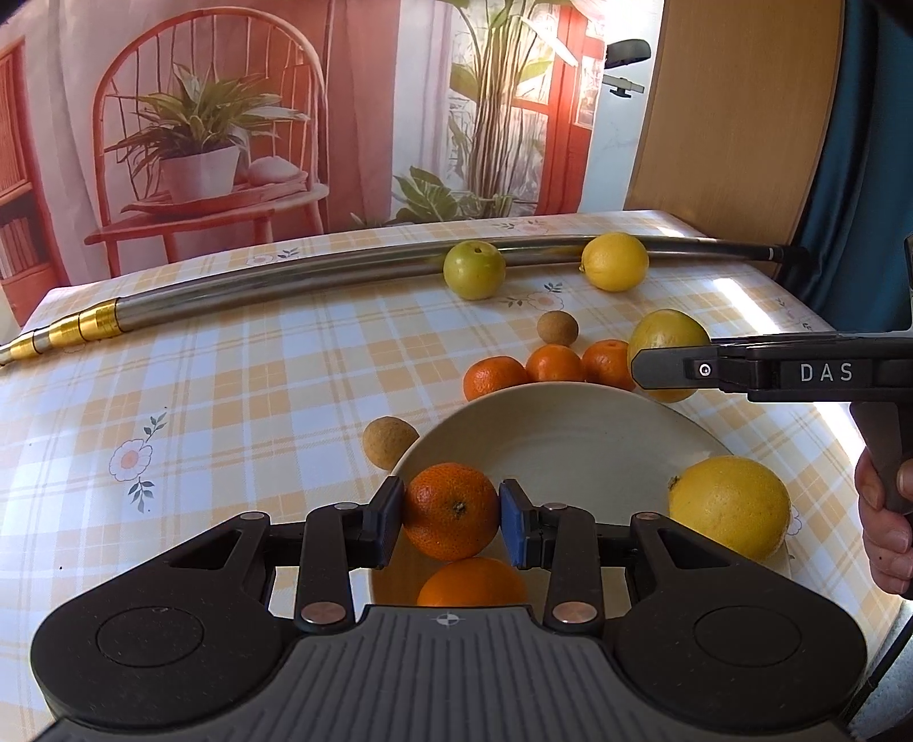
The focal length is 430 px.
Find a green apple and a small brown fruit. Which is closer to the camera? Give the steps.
Green apple: pixel (473, 263), depth ~ 30.9 cm
Small brown fruit: pixel (385, 439), depth ~ 20.1 cm
Depths: 20.1 < 30.9
Closer: small brown fruit
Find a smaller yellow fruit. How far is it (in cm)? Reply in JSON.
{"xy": [613, 261], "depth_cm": 33.4}
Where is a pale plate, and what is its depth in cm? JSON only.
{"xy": [597, 449], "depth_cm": 22.0}
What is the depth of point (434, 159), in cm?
67.5
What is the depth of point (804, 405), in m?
0.270
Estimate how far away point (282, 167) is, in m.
0.604
